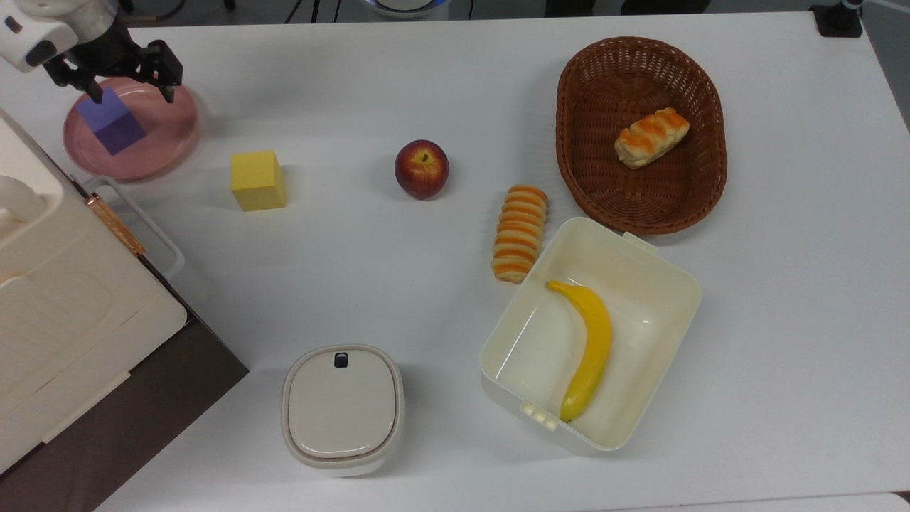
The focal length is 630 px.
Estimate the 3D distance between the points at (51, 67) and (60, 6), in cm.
16.7
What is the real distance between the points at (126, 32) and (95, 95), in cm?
13.7
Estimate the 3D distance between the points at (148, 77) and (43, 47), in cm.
14.5
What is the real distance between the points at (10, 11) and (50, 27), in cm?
4.6
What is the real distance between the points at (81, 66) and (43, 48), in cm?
7.2
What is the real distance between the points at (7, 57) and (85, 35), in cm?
7.5
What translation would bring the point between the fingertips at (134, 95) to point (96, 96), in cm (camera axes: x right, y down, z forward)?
-4.1, 0.5, -1.7
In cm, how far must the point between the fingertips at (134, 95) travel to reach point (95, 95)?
4.6
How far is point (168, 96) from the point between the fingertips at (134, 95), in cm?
5.3
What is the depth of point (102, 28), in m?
0.674
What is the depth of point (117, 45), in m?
0.716
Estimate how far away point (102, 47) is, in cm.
69.8
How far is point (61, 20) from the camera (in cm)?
63.4
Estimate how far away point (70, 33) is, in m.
0.649
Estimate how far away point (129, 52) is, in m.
0.743
